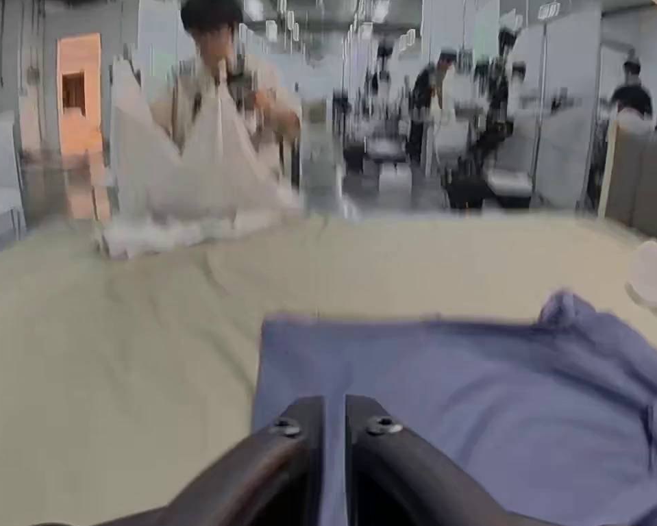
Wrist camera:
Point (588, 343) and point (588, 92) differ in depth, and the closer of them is point (588, 343).
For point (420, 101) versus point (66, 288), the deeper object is point (420, 101).
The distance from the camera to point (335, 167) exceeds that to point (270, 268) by 386 centimetres.
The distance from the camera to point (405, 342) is 57 centimetres.
